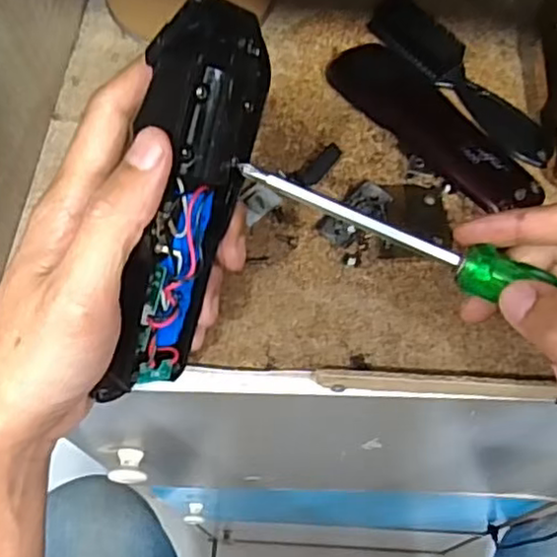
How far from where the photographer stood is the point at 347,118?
1.238 feet

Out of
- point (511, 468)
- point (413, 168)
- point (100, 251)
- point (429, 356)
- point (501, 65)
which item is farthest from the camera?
point (511, 468)

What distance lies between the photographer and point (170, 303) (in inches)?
10.93

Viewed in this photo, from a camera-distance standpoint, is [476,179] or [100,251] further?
[476,179]

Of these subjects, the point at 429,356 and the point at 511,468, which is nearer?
the point at 429,356

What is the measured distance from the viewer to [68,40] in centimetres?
39.7

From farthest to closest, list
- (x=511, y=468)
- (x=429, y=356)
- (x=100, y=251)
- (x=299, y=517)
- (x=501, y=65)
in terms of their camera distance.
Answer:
(x=299, y=517) > (x=511, y=468) > (x=501, y=65) > (x=429, y=356) > (x=100, y=251)

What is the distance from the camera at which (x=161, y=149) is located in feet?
0.794

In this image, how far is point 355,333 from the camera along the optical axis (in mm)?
318

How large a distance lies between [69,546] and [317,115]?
0.472 m

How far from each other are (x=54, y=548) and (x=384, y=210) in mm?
478

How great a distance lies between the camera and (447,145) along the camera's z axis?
1.139 feet

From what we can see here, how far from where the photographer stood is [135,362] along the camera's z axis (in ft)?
0.925

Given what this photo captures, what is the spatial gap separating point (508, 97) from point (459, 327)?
0.495 ft

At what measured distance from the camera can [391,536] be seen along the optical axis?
100.7 centimetres

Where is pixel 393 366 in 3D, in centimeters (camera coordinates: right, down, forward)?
(5.4, 4.1, 31.0)

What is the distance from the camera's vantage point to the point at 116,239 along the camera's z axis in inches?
9.42

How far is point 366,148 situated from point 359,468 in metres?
0.441

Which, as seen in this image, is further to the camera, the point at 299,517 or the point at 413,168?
the point at 299,517

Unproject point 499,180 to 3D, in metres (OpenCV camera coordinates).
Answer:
(0.113, -0.050, 0.334)

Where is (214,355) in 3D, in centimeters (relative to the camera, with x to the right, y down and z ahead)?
(-3.0, 3.6, 31.5)

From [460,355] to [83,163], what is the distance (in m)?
0.186

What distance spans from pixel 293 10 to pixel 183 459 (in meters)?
0.461
